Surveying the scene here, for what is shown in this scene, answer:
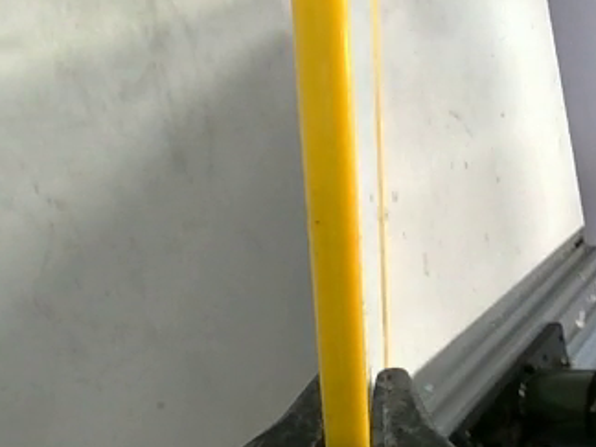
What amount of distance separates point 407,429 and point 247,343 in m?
0.233

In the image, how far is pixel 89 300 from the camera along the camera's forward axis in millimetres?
272

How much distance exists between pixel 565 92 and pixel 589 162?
7.7cm

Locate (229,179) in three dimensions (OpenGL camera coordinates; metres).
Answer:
(-0.030, 0.019, -0.334)

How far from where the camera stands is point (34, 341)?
0.255 m

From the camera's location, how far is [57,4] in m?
0.279

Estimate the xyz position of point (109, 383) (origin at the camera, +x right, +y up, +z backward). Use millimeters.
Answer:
(-70, -60, -274)

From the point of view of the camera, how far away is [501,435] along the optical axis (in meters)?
0.496

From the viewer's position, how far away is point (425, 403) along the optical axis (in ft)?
1.434

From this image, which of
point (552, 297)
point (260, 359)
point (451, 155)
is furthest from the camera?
point (552, 297)

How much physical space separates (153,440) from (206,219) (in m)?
0.095

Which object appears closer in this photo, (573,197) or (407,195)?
(407,195)

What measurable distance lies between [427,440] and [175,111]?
24.0cm

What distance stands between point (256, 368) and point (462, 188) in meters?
0.239

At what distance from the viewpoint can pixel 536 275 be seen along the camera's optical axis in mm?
597

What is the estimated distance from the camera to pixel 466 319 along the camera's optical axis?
491 mm

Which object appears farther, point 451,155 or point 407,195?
point 451,155

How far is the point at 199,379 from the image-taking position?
1.007 feet

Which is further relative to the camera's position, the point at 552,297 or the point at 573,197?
the point at 573,197

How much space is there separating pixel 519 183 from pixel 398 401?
19.81 inches

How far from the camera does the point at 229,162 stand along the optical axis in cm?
33.5

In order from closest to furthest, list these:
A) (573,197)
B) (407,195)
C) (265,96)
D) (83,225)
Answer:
(83,225), (265,96), (407,195), (573,197)

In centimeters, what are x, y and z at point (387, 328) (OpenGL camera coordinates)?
(5.2, -6.1, -41.5)
